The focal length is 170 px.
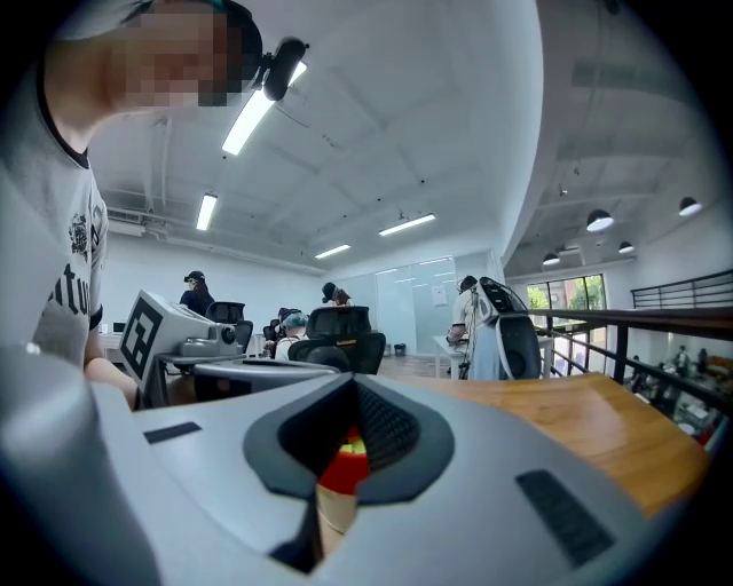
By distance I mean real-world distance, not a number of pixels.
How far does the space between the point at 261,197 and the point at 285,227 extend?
135.6 centimetres

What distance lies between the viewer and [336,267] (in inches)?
238.01

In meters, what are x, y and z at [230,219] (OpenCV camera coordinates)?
(-3.275, -1.887, 3.733)

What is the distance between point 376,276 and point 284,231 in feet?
10.050

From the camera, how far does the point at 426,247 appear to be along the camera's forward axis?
164.12 inches

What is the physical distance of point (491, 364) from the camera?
0.925m

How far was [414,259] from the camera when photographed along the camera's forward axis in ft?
14.315

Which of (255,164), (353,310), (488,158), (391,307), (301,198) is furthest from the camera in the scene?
(391,307)

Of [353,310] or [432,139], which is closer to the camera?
[353,310]

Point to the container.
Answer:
(343, 460)

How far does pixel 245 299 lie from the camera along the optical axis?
4081 mm

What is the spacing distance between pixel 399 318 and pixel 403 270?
130.3cm

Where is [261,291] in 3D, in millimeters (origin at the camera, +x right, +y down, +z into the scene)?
(-2645, -10, 4474)

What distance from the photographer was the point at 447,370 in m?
2.785

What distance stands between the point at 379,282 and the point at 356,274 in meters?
0.886

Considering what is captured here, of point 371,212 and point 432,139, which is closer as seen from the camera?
point 432,139

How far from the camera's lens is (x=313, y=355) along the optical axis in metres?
0.774

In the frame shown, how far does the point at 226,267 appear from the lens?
3801 millimetres
